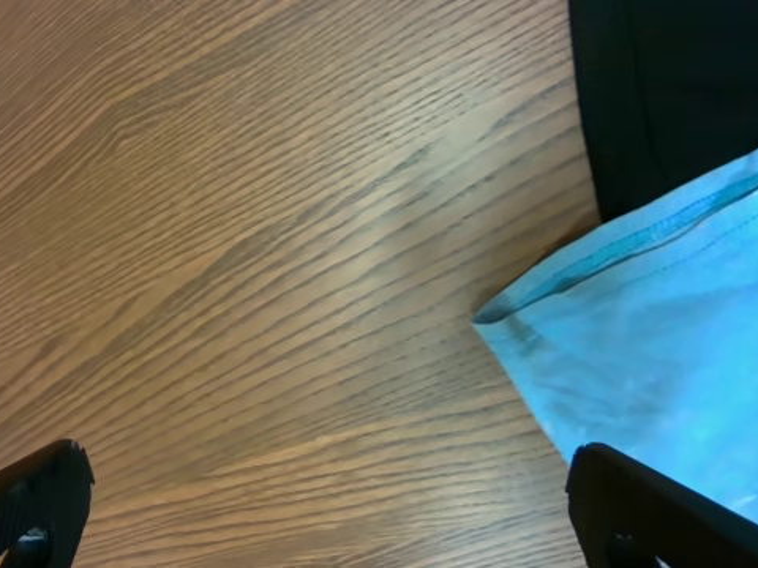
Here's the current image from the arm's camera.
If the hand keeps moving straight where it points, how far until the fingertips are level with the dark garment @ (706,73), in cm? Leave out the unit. 14.6
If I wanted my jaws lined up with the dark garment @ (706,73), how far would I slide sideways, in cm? 14.9 right
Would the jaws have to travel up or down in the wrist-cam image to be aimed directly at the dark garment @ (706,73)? up
